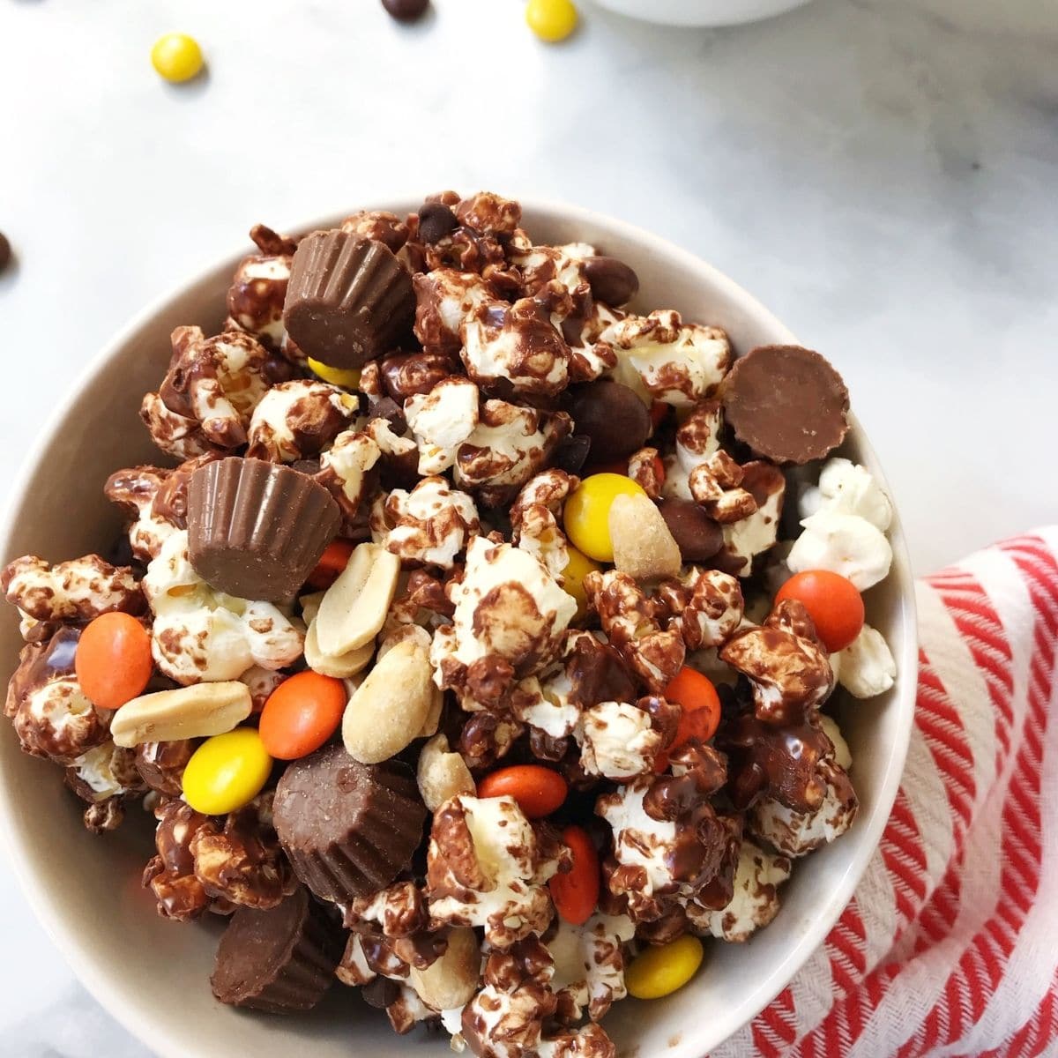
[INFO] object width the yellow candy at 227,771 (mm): 10
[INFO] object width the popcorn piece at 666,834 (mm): 17
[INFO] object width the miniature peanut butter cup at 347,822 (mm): 20
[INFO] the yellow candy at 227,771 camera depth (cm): 21.3
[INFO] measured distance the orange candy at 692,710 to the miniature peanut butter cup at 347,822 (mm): 48
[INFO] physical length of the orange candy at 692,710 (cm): 1.4
